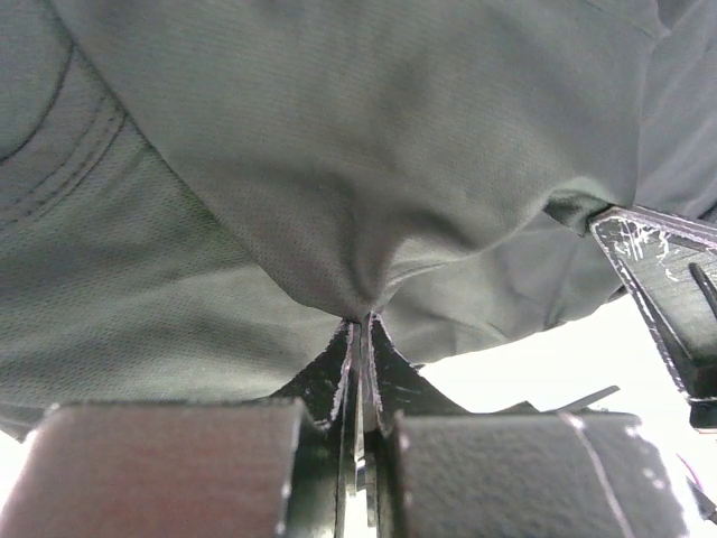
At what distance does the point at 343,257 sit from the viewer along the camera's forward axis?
0.480ft

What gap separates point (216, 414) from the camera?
0.033 m

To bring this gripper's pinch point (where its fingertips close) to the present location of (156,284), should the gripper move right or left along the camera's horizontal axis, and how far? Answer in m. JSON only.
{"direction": "left", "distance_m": 0.069}

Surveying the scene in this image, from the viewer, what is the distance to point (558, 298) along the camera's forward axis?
317 mm

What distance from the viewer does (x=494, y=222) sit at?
15.8 centimetres

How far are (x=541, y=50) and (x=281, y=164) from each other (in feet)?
0.302

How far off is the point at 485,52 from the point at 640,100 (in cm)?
7.1

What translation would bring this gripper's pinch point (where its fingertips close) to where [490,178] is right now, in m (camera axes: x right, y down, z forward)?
(0.045, -0.050, 0.001)

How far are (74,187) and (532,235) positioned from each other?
0.719ft

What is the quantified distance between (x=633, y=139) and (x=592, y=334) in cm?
28.1

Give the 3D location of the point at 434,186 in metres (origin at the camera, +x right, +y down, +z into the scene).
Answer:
(0.023, -0.029, 0.149)

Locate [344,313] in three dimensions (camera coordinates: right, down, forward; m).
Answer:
(-0.007, 0.014, 0.147)

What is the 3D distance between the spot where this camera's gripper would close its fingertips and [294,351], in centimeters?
6.2

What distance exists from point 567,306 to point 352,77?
27.2 cm

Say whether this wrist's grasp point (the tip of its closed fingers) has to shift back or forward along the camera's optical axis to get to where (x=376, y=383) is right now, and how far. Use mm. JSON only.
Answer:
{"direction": "back", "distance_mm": 60}

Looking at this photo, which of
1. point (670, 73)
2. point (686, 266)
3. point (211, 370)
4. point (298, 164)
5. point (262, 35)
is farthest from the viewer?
point (670, 73)

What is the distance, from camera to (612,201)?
0.164 meters

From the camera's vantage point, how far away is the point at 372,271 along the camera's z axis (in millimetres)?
148

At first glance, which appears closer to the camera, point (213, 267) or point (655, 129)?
point (213, 267)

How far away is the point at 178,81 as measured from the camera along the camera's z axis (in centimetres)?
11.2

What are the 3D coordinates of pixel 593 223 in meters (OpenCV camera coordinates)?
(0.089, -0.019, 0.171)

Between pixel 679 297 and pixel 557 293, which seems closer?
pixel 679 297

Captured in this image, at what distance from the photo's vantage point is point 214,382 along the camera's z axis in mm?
188

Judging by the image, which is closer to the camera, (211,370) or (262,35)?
(262,35)

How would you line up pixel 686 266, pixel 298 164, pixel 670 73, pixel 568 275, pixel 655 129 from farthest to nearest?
1. pixel 568 275
2. pixel 655 129
3. pixel 670 73
4. pixel 686 266
5. pixel 298 164

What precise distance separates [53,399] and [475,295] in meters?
0.203

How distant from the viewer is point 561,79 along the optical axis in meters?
0.146
